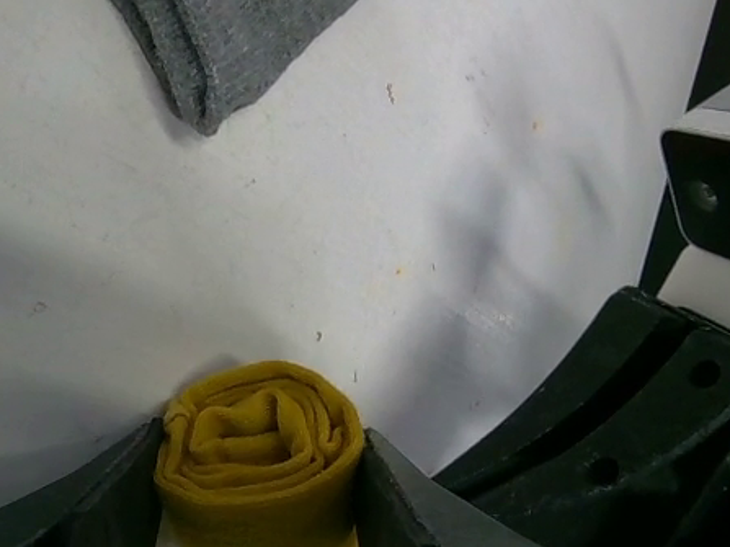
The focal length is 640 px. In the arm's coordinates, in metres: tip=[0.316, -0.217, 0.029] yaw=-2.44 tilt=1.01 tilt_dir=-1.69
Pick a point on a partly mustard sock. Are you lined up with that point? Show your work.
Partly mustard sock: at (263, 440)
Spot straight below the gripper: (256, 439)
Error right in the image ~ -0.002 m
Error up in the image ~ 0.001 m
Image right, in the arm's axes = (cos(yaw), sin(yaw)) = (cos(-2.44), sin(-2.44)) = (-0.764, -0.645)
Image up, in the arm's axes = (-sin(yaw), cos(yaw)) = (0.645, -0.764)
Move = error right * image right + error up * image up = -0.002 * (-0.764, -0.645) + 0.001 * (0.645, -0.764) = (0.002, 0.001) m
Goal = tip + move = (0.316, -0.217) + (0.002, 0.001) = (0.318, -0.216) m
Length of the move = sqrt(0.002**2 + 0.001**2) = 0.002 m
Lined up (within 0.02 m)? 0.002 < 0.02, so yes
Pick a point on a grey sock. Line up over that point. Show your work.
Grey sock: at (221, 31)
Spot straight below the gripper: (256, 439)
Error right in the image ~ -0.009 m
Error up in the image ~ 0.086 m
Image right, in the arm's axes = (cos(yaw), sin(yaw)) = (cos(-2.44), sin(-2.44)) = (-0.764, -0.645)
Image up, in the arm's axes = (-sin(yaw), cos(yaw)) = (0.645, -0.764)
Move = error right * image right + error up * image up = -0.009 * (-0.764, -0.645) + 0.086 * (0.645, -0.764) = (0.062, -0.060) m
Goal = tip + move = (0.316, -0.217) + (0.062, -0.060) = (0.378, -0.277) m
Length of the move = sqrt(0.062**2 + (-0.060)**2) = 0.086 m
Lined up already (within 0.02 m)? 0.086 >= 0.02, so no
